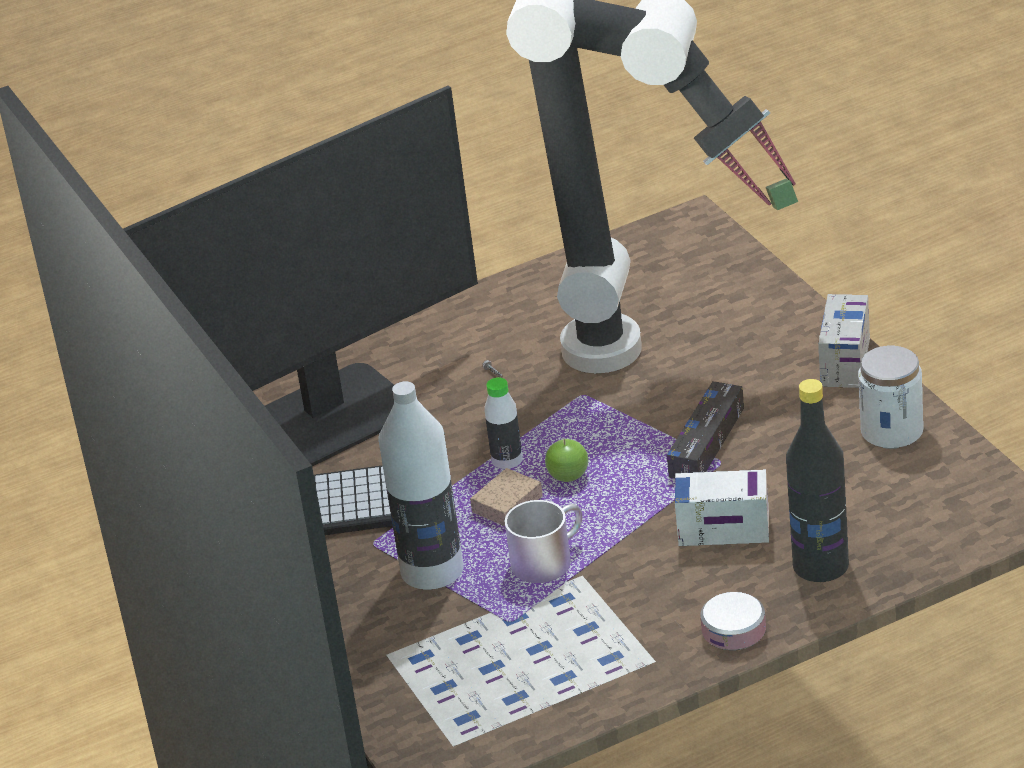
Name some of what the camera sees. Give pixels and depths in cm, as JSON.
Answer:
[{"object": "jar", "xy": [890, 397], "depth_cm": 413.1}]

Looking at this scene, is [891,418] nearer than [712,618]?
No

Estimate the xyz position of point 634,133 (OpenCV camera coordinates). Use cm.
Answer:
(27.7, -56.7, 668.0)

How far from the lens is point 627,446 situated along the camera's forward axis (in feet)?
13.969

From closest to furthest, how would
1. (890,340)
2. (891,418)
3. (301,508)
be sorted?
(301,508)
(891,418)
(890,340)

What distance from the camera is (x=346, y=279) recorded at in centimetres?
428.5

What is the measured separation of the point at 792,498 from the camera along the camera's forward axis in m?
3.914

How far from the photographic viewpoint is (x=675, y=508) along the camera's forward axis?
13.211 ft

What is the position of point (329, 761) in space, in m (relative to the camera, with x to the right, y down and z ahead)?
(-0.228, 0.471, 3.685)

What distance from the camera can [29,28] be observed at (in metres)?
7.389

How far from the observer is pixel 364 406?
439.1 cm

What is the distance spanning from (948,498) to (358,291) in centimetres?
90.6

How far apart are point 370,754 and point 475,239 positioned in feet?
8.925

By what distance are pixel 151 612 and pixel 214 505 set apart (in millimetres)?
702

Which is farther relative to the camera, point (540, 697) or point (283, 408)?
point (283, 408)

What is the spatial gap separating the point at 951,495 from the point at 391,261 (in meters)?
0.883

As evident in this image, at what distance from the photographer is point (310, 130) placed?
6.841m

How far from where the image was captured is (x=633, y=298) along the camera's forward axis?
456.2cm
